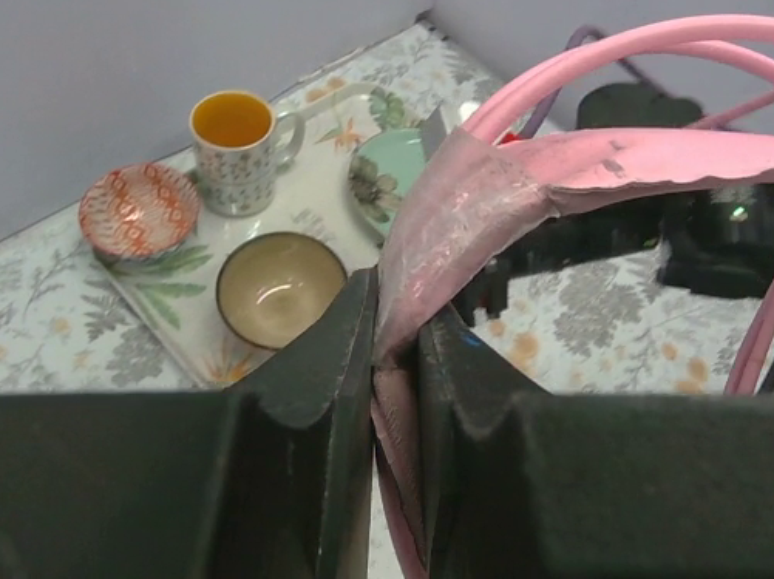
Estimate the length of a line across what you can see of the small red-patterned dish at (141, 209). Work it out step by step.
True size ≈ 11.8 cm
Edge pixels: (79, 212), (198, 212)
Size in pixels = 198 − 79 = 119 px
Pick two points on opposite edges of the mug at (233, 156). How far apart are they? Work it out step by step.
True size ≈ 13.9 cm
Edge pixels: (211, 209), (259, 98)
Size in pixels = √((259 − 211)² + (209 − 98)²) = 121 px
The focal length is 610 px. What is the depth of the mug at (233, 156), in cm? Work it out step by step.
Distance from the camera = focal length × true size ÷ size in pixels = 610 × 13.9 ÷ 121 = 70.1 cm
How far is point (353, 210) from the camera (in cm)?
74.6
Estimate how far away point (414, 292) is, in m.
0.113
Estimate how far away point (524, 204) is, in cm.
11.5
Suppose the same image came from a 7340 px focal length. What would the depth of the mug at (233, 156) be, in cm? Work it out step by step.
Distance from the camera = focal length × true size ÷ size in pixels = 7340 × 13.9 ÷ 121 = 843.2 cm
